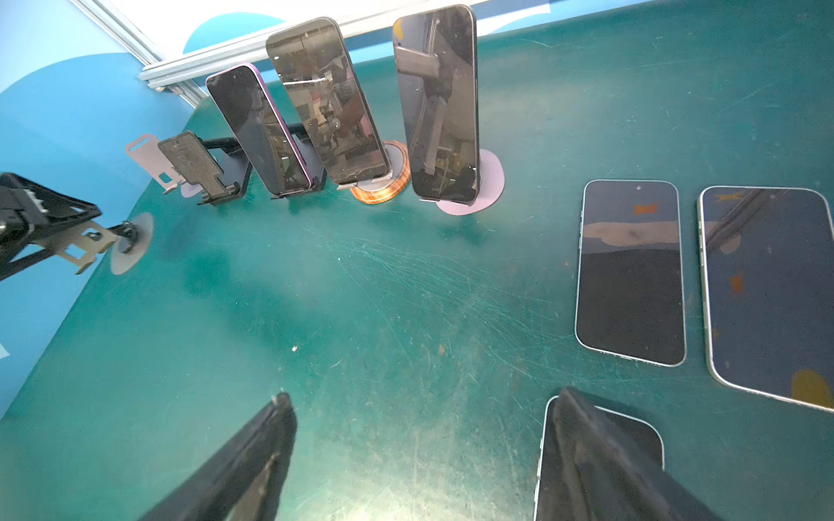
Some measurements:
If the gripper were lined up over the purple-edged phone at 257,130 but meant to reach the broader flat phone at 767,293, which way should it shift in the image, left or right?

right

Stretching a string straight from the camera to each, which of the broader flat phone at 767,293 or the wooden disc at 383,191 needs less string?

the broader flat phone

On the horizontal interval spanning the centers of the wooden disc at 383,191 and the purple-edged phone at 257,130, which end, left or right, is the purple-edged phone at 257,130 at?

left

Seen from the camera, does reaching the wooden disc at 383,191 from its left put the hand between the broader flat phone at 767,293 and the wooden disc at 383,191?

no

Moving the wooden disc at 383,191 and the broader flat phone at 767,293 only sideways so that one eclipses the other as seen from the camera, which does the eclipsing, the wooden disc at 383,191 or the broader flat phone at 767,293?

the broader flat phone

